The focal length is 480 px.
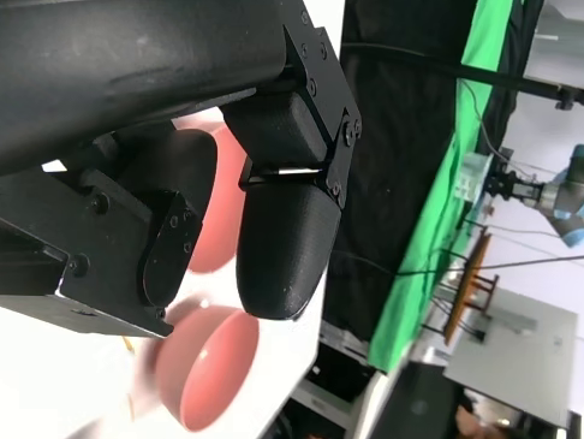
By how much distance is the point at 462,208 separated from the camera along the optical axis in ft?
4.324

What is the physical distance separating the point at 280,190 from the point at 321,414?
1.633 metres

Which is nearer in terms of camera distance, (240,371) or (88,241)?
(88,241)

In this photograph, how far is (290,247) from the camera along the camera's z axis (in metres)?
0.131

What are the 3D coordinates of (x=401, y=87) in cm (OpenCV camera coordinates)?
(22.7, -27.3, 96.8)

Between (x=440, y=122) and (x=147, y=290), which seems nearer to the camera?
(x=147, y=290)

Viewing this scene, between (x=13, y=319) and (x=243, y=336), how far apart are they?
0.238 meters

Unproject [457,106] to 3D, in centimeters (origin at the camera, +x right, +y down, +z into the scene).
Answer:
(33.4, -22.8, 94.9)

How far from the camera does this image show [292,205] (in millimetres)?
129

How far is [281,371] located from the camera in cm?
76.6

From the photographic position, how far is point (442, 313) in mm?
1646

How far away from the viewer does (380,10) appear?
94.3cm

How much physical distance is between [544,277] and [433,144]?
4.956 ft

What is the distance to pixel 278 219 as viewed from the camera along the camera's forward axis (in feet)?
0.429

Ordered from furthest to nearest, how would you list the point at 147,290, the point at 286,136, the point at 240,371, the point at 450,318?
the point at 450,318 → the point at 240,371 → the point at 286,136 → the point at 147,290

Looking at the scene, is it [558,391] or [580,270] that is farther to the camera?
[580,270]

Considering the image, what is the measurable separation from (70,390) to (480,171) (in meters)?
0.991

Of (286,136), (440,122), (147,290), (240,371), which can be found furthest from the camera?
(440,122)

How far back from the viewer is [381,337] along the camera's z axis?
124.1 cm

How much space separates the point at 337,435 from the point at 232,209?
1.479m

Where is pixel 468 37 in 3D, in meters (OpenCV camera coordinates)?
(0.338, -0.348, 0.892)

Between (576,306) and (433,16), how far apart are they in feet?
5.810

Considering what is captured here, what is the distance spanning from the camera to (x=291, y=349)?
777 mm
